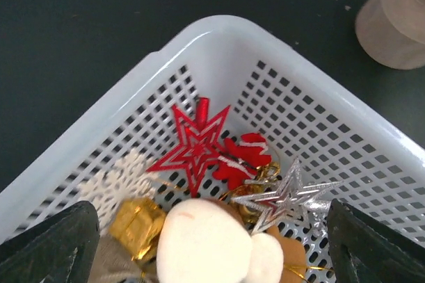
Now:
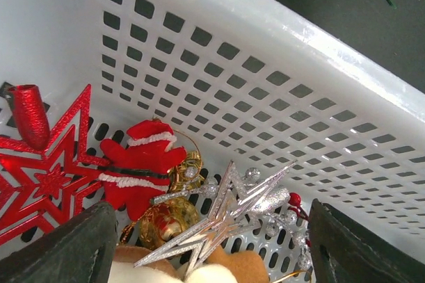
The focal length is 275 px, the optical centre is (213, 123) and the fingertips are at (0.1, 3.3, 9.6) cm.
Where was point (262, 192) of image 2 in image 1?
[314, 193]
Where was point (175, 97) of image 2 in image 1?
[274, 122]
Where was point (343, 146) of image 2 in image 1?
[383, 182]
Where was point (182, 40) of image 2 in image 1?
[286, 91]
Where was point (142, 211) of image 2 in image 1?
[236, 185]
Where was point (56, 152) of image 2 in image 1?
[205, 134]
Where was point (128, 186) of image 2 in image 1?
[232, 167]
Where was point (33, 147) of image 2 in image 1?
[198, 127]
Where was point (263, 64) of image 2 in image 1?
[324, 109]
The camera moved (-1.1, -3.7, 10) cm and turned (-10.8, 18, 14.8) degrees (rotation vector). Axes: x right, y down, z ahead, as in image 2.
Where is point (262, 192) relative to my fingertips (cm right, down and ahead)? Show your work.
In image 1: (314, 193)
Lens distortion: small
Corrected for the turn = (314, 193) rotated by (10.8, -18, -14.8) degrees = (230, 122)
Shift in y = 122 - 192 = -70 px
Pixels from centre = 122 - 123 = -1 px
Depth = (focal length * move down - pixels from centre * move ahead) / shift = (275 * (-3.7) - (-1) * 10) / (-70) = (-1017.5 - (-10)) / (-70) = -1007.5 / (-70) = 14.4 cm
Right of the camera = (x - centre x) * depth / focal length = (262 - 213) * 14.4 / 275 = 2.6 cm
Down from the camera = (y - centre y) * depth / focal length = (192 - 123) * 14.4 / 275 = 3.6 cm
From the fingertips = (right, down, depth) - fingertips = (2.6, 3.6, 14.4) - (0.1, 3.3, 9.6) = (2.5, 0.3, 4.8) cm
If I closed now, would that point be between the fingertips? no
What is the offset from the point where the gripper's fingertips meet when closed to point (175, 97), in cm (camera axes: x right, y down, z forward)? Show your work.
In image 1: (274, 122)
Lens distortion: small
Corrected for the turn = (274, 122) rotated by (10.8, -18, -14.8) degrees = (179, 66)
Shift in y = 66 - 97 = -31 px
Pixels from centre = 66 - 123 = -57 px
Depth = (focal length * move down - pixels from centre * move ahead) / shift = (275 * (-3.7) - (-57) * 10) / (-31) = (-1017.5 - (-570)) / (-31) = -447.5 / (-31) = 14.4 cm
Right of the camera = (x - centre x) * depth / focal length = (175 - 213) * 14.4 / 275 = -2.0 cm
Down from the camera = (y - centre y) * depth / focal length = (97 - 123) * 14.4 / 275 = -1.4 cm
From the fingertips = (right, down, depth) - fingertips = (-2.0, -1.4, 14.4) - (0.1, 3.3, 9.6) = (-2.1, -4.7, 4.8) cm
If I closed now, would that point be between the fingertips? no
